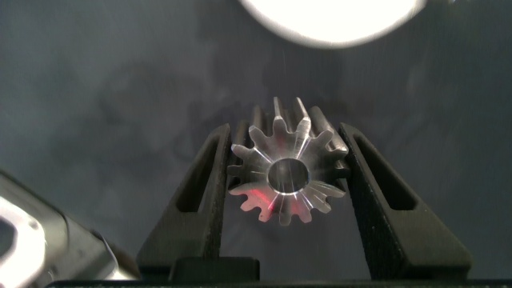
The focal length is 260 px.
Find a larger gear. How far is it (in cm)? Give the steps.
Pixel: (292, 168)
Edge pixels: (254, 207), (329, 124)
Apparent size = √((329 − 254)² + (207 − 124)²) = 112 px
True size ≈ 4.5 cm
Distance from the camera = focal length × true size ÷ apparent size = 260 × 4.5 ÷ 112 = 10.4 cm
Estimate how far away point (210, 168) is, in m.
0.097
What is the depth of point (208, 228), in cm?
7.1
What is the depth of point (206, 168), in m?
0.096
